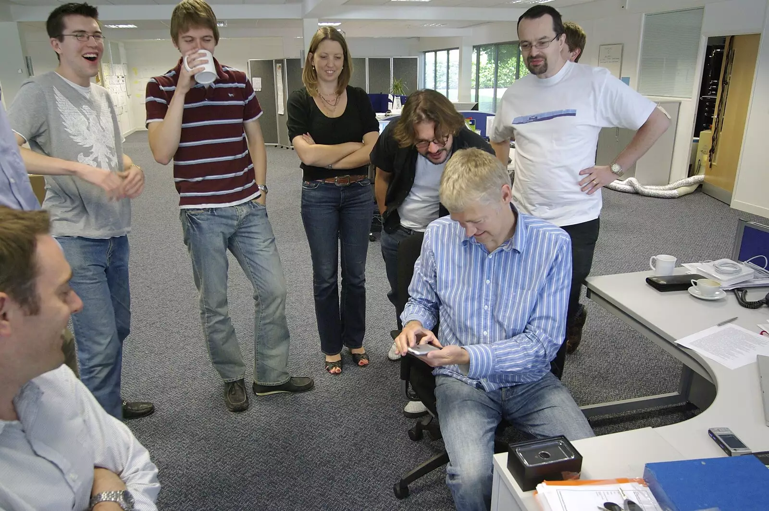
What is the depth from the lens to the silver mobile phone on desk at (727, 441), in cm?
117.2
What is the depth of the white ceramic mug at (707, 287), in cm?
189.9
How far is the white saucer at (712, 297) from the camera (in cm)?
189.5
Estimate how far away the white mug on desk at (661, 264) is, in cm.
208.3
